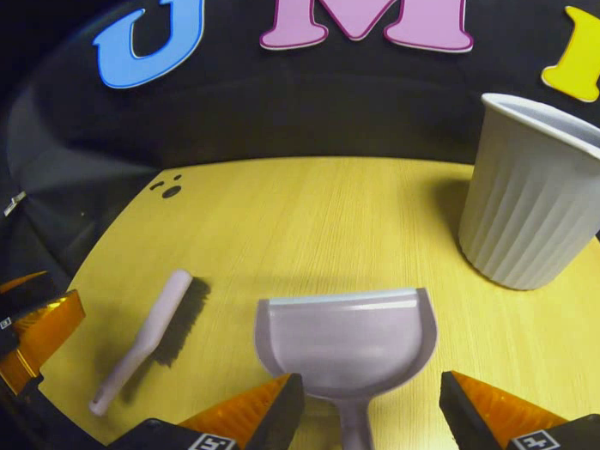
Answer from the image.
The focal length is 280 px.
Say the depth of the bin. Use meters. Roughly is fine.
0.19 m

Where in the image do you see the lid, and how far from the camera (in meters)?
not visible

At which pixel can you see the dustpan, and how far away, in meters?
column 345, row 343, 0.28 m

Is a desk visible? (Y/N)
Y

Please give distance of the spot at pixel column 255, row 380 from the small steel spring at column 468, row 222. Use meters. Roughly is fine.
small steel spring not found

